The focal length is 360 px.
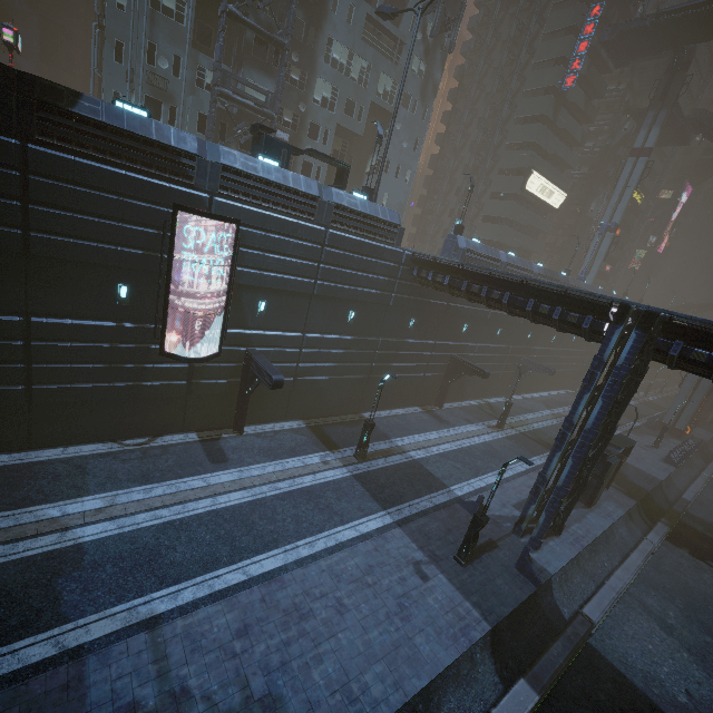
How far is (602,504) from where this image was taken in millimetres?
22953

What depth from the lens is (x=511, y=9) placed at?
151 feet

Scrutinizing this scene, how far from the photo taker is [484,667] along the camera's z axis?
1212 cm

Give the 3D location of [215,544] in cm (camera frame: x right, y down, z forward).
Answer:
(-521, 694, 1319)

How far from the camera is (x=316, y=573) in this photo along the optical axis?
43.0 ft

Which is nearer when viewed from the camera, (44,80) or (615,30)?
(44,80)

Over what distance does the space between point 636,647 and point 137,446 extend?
2361 centimetres

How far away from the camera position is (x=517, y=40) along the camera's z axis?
4606 centimetres

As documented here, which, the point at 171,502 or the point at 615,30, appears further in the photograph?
the point at 615,30

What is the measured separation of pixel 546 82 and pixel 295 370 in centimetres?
4752

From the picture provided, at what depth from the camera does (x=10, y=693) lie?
8211mm

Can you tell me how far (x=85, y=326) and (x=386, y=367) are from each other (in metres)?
17.7

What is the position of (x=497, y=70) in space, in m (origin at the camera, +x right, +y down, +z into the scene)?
(19.06, -38.65, 48.22)

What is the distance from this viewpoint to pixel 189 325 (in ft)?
56.3

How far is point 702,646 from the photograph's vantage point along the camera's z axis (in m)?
15.7

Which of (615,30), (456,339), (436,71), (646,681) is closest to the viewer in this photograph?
(646,681)

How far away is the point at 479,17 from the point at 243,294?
182 feet

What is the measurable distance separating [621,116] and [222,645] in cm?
7703

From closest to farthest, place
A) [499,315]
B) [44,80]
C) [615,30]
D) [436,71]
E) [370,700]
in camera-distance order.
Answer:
[370,700], [44,80], [499,315], [436,71], [615,30]

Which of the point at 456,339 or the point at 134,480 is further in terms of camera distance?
the point at 456,339

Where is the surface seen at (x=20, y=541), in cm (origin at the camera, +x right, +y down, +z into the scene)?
(-1086, 600, 1152)

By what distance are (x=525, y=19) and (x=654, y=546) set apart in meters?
59.4

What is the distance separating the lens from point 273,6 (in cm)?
2458
